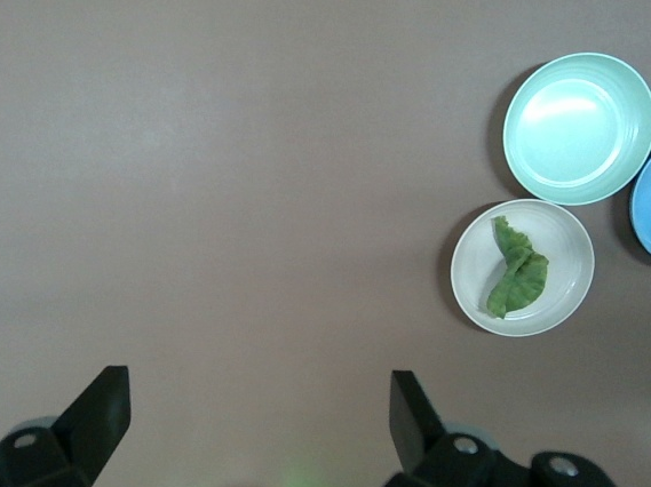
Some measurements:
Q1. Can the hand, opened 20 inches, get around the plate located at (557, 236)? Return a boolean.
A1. true

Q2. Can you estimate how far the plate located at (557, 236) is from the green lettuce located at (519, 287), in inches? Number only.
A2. 3.5

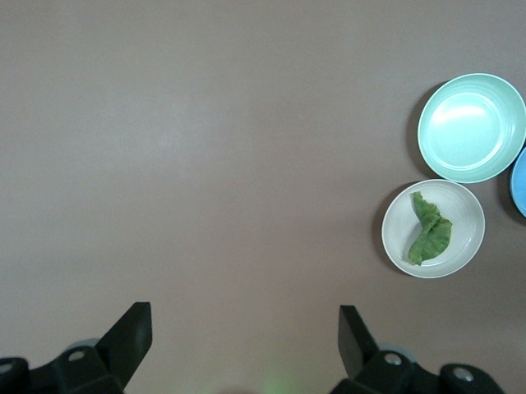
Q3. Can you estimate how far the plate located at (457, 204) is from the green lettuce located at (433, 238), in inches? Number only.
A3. 3.1

